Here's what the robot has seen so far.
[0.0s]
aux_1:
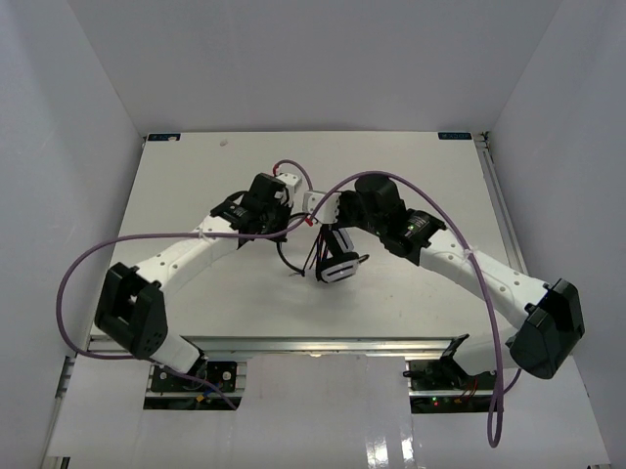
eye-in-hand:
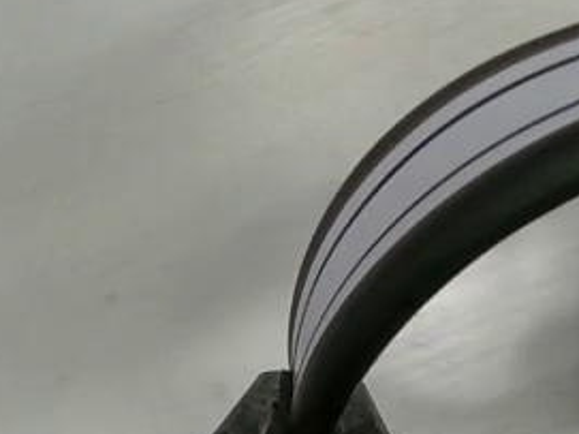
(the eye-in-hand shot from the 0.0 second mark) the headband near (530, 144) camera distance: 10.4 cm
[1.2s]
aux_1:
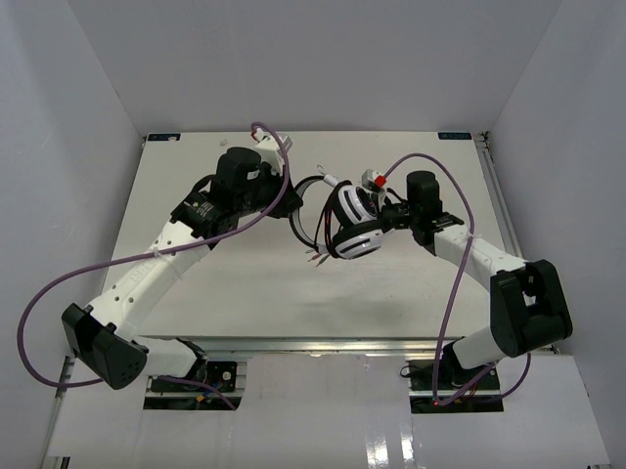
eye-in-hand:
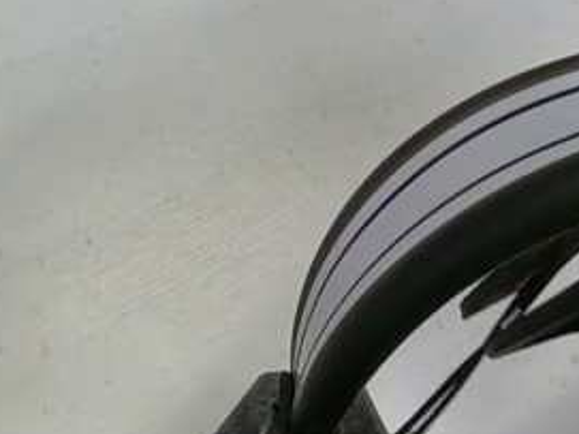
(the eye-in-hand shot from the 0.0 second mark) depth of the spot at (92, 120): 25.8 cm
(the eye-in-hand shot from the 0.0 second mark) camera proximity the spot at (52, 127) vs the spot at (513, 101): the spot at (513, 101)
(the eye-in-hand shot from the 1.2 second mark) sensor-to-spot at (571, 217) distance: 9.6 cm
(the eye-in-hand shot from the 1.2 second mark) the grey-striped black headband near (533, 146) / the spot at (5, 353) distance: 33.7 cm
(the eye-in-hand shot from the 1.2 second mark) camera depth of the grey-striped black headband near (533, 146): 10.4 cm
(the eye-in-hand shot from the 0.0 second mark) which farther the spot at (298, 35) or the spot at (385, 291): the spot at (298, 35)
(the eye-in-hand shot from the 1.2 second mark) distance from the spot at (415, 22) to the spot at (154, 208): 19.0 cm
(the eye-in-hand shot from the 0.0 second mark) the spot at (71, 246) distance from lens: 26.2 cm
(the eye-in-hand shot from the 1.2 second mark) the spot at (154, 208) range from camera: 42.6 cm
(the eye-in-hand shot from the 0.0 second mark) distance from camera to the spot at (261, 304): 26.4 cm
